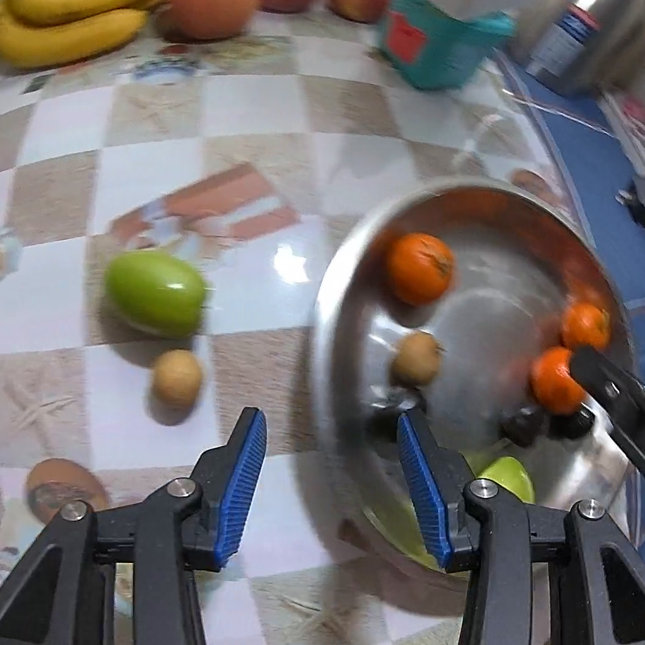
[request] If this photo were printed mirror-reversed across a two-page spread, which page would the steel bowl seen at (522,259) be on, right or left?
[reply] left
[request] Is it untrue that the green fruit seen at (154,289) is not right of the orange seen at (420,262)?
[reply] no
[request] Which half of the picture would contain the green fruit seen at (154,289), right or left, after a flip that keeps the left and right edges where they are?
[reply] left
